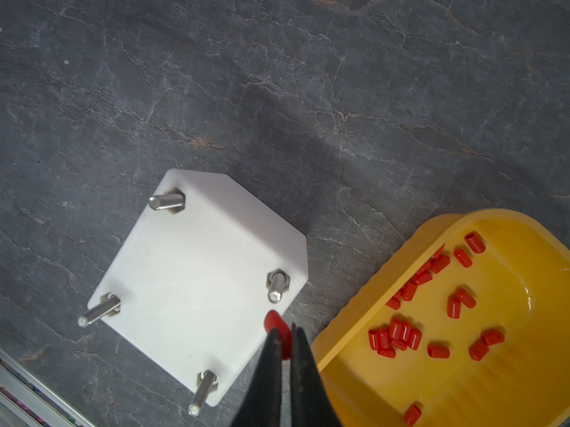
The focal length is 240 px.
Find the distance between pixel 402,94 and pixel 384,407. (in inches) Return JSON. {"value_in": 12.2}
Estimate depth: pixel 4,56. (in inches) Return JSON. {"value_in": 10.1}
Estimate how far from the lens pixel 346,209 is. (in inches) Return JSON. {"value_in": 9.8}
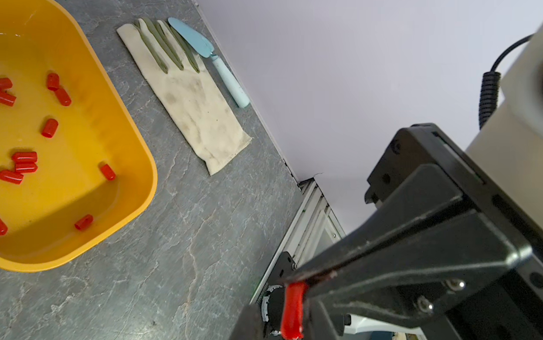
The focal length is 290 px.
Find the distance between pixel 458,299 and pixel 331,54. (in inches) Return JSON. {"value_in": 20.4}
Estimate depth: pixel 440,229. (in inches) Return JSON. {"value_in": 4.2}
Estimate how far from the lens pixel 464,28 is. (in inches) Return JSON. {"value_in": 18.5}
